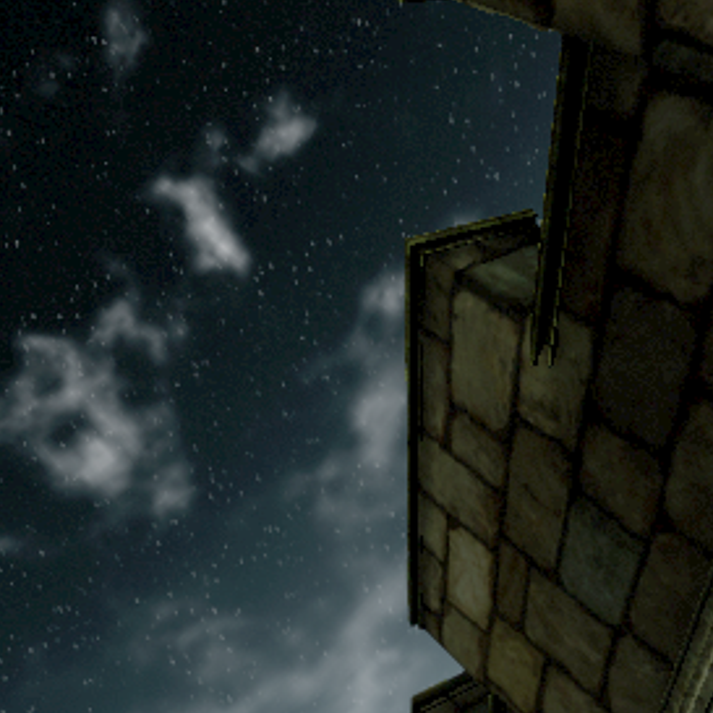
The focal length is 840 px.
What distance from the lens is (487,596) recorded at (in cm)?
439

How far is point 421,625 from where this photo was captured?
5233 mm

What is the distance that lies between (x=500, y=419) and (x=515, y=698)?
6.24 ft

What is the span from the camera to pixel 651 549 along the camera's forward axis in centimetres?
317

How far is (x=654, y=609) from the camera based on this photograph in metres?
3.26

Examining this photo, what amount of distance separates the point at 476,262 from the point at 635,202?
1.10m

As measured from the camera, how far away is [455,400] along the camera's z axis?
397 centimetres

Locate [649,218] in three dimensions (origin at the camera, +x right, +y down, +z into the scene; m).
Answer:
(0.95, -0.42, 2.70)

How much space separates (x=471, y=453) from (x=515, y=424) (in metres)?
0.41

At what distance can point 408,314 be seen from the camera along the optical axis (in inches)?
159

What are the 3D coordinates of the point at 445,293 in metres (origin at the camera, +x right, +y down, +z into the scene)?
(0.41, -0.24, 3.76)

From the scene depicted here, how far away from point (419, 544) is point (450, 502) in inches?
23.6

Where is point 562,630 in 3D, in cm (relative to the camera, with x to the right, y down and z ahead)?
(103, 137, 388)

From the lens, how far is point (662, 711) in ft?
11.1

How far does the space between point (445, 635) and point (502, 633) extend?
2.26 ft

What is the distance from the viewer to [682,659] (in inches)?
124

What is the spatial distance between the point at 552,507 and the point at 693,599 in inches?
30.1

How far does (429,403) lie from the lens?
4.17 metres
